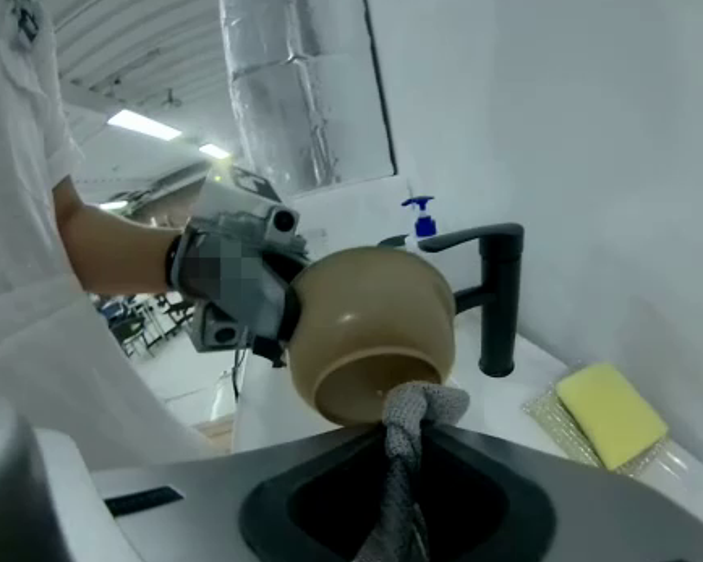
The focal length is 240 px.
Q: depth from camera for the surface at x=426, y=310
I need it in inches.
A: Approx. 4.1 inches.
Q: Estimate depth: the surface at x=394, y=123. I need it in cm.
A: Approx. 56.5 centimetres.
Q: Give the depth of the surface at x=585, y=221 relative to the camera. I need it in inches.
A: Approx. 6.9 inches.
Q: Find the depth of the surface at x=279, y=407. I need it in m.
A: Approx. 0.310 metres.
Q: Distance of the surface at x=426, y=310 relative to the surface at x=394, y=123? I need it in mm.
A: Approx. 625 millimetres.
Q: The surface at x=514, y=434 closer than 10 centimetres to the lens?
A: No.
